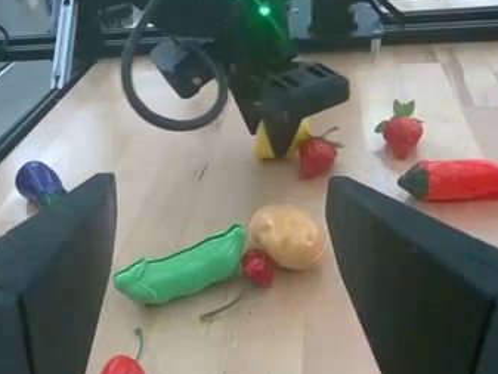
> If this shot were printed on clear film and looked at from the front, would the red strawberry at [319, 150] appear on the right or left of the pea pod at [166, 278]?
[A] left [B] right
[B] right
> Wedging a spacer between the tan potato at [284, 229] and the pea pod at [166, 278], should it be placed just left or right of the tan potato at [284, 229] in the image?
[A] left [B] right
[A] left
